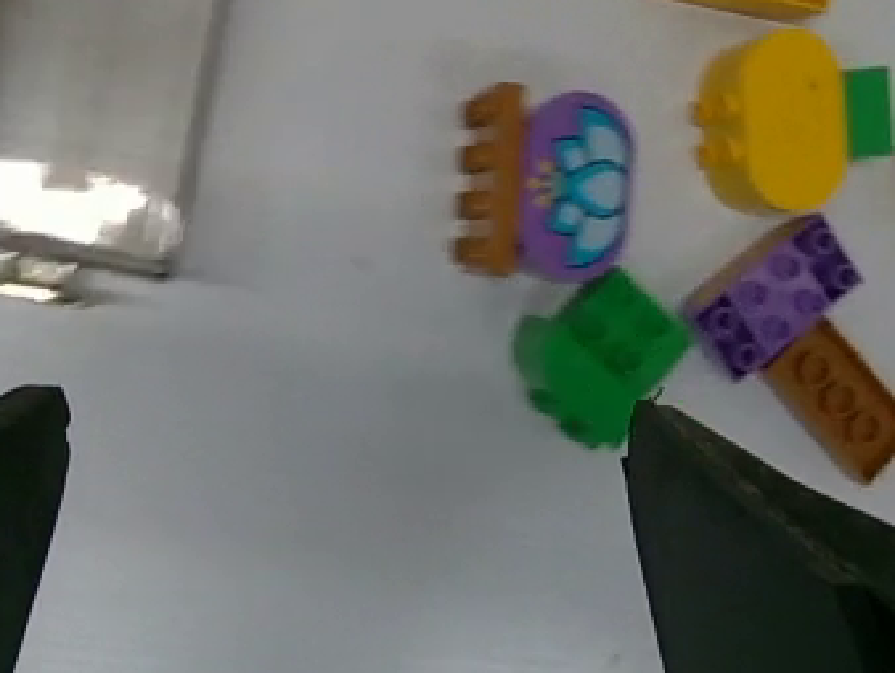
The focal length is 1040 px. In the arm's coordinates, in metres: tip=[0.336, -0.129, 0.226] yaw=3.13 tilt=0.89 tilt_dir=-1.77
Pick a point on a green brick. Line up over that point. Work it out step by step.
Green brick: at (867, 83)
Spot straight below the gripper: (229, 341)
Error right in the image ≈ 0.219 m
Error up in the image ≈ 0.092 m
Image right, in the arm's axes = (cos(yaw), sin(yaw)) = (cos(3.13), sin(3.13)) = (-1.000, 0.012)
Image up, in the arm's axes = (-sin(yaw), cos(yaw)) = (-0.012, -1.000)
Move = error right × image right + error up × image up = 0.219 × (-1.000, 0.012) + 0.092 × (-0.012, -1.000) = (-0.220, -0.089) m
New position = tip + move = (0.336, -0.129) + (-0.220, -0.089) = (0.116, -0.218) m
Length of the move = √((-0.220)² + (-0.089)²) = 0.237 m
Lined up already (within 0.02 m)? 0.237 ≥ 0.02, so no
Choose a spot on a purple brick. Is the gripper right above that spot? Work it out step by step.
Purple brick: at (795, 279)
Spot straight below the gripper: (229, 341)
Error right in the image ≈ 0.201 m
Error up in the image ≈ 0.023 m
Image right, in the arm's axes = (cos(yaw), sin(yaw)) = (cos(3.13), sin(3.13)) = (-1.000, 0.012)
Image up, in the arm's axes = (-sin(yaw), cos(yaw)) = (-0.012, -1.000)
Move = error right × image right + error up × image up = 0.201 × (-1.000, 0.012) + 0.023 × (-0.012, -1.000) = (-0.201, -0.021) m
New position = tip + move = (0.336, -0.129) + (-0.201, -0.021) = (0.135, -0.150) m
Length of the move = √((-0.201)² + (-0.021)²) = 0.202 m
Lined up (within 0.02 m)? 0.202 ≥ 0.02, so no
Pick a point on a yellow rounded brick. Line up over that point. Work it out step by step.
Yellow rounded brick: at (771, 96)
Spot straight below the gripper: (229, 341)
Error right in the image ≈ 0.182 m
Error up in the image ≈ 0.085 m
Image right, in the arm's axes = (cos(yaw), sin(yaw)) = (cos(3.13), sin(3.13)) = (-1.000, 0.012)
Image up, in the arm's axes = (-sin(yaw), cos(yaw)) = (-0.012, -1.000)
Move = error right × image right + error up × image up = 0.182 × (-1.000, 0.012) + 0.085 × (-0.012, -1.000) = (-0.183, -0.083) m
New position = tip + move = (0.336, -0.129) + (-0.183, -0.083) = (0.153, -0.212) m
Length of the move = √((-0.183)² + (-0.083)²) = 0.201 m
Lined up already (within 0.02 m)? 0.201 ≥ 0.02, so no
